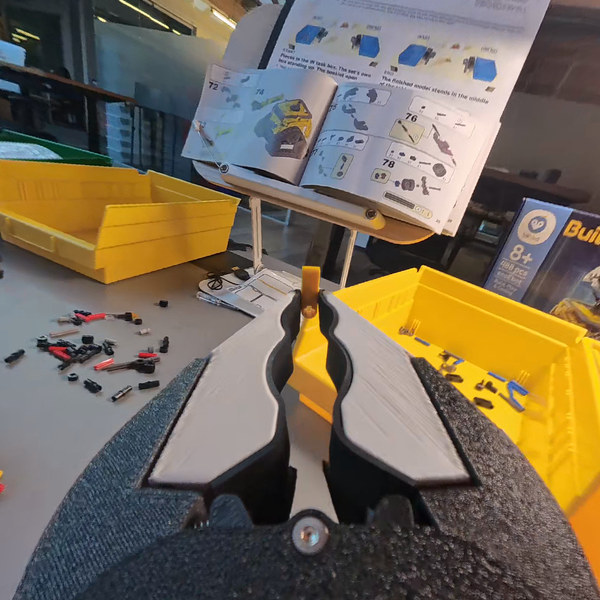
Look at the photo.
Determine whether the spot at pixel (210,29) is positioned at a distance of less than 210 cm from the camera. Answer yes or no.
no

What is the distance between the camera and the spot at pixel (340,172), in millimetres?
It's about 356 mm away.

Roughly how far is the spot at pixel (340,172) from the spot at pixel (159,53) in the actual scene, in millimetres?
The distance is about 5731 mm.

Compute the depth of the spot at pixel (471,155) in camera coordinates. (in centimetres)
33.9 cm or so.

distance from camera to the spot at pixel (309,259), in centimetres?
I'd say 285.3 cm.

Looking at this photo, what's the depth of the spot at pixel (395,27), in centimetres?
About 39.8 cm.

